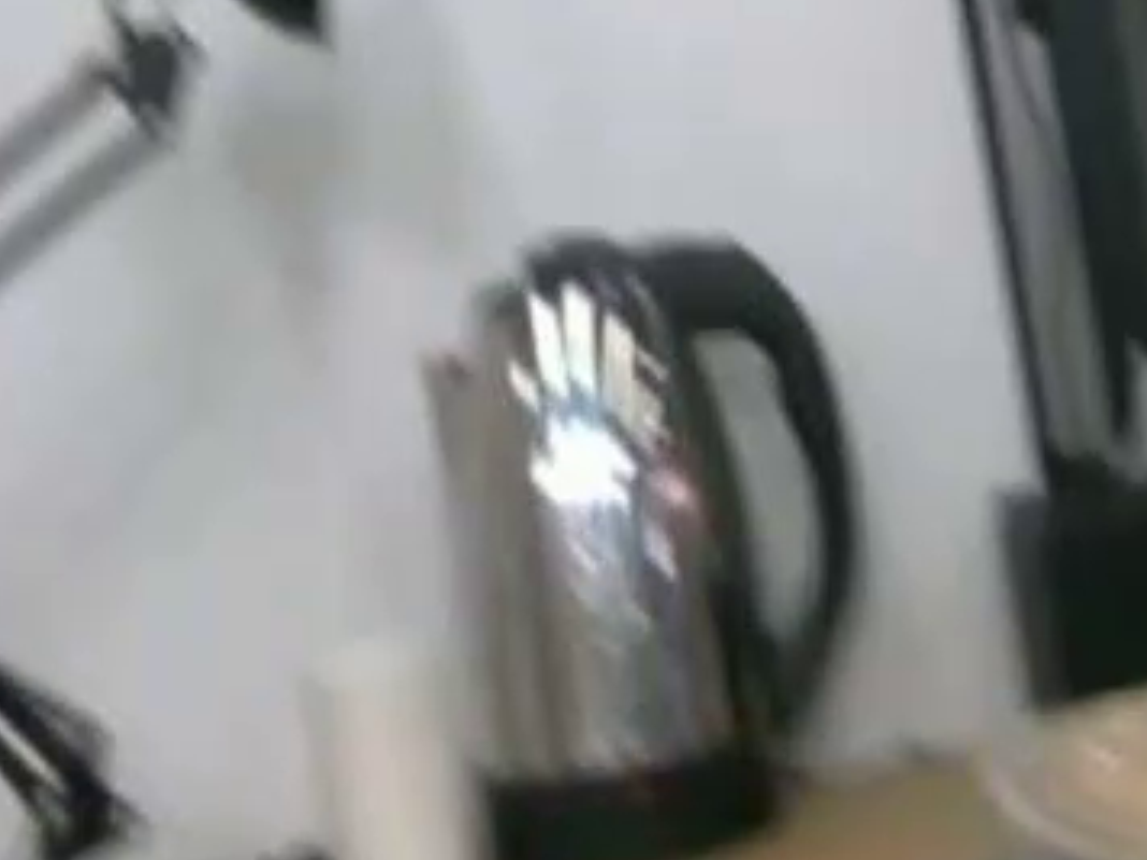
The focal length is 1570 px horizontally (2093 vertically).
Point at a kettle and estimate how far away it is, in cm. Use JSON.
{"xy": [645, 697], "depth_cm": 73.0}
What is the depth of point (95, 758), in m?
0.748
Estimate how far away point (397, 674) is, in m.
0.725
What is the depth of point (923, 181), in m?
0.857
